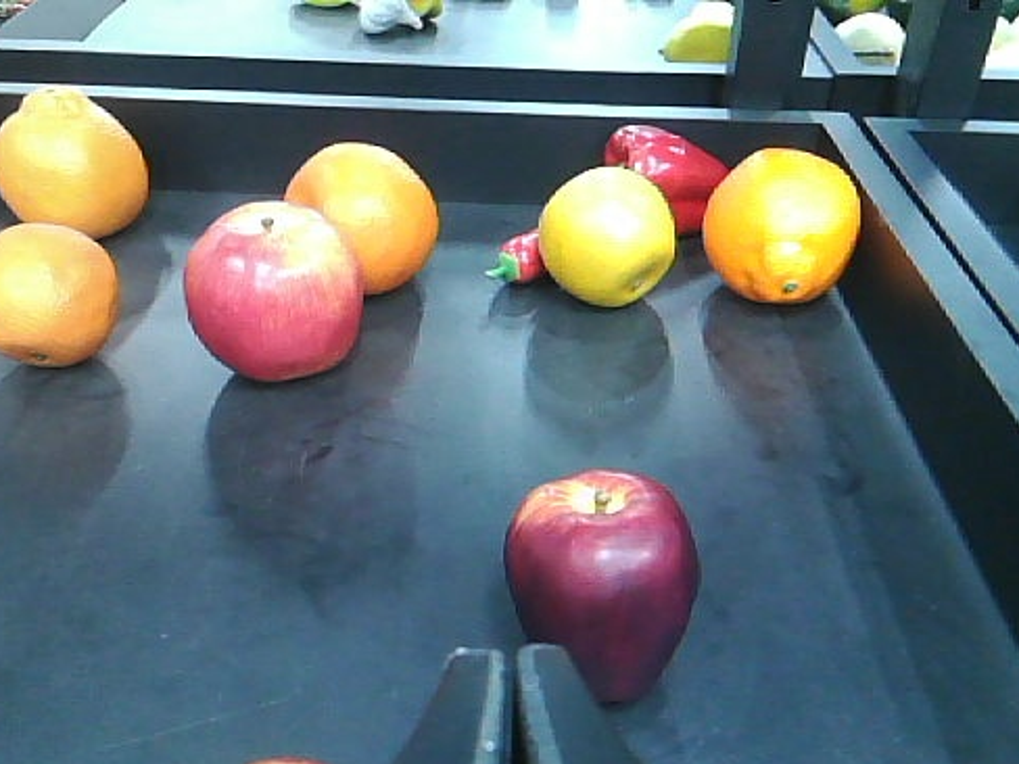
Split the photo with one vertical cut so the bright red apple near (600, 547) and the dark red apple near (270, 272) land in different parts: is the dark red apple near (270, 272) in the right or left part?
Left
If you cut out the bright red apple near (600, 547) and the dark red apple near (270, 272) and pasted them in a row keeping their left-to-right order, which would be leftmost, the dark red apple near (270, 272) or the bright red apple near (600, 547)?
The dark red apple
Which has less clearance from the photo's top edge, the dark red apple near (270, 272) or the bright red apple near (600, 547)?
The dark red apple
Which half of the photo, right or left, would you crop off to get rid of the tray near (140, 573)?
Left
